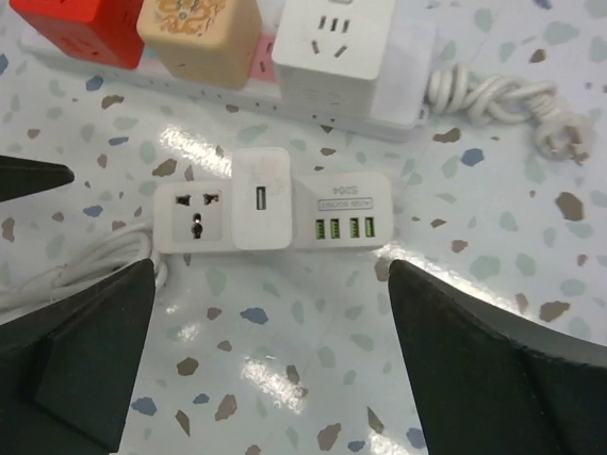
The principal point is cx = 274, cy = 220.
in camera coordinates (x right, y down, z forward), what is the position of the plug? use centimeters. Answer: (-0.5, -0.4, 21.7)
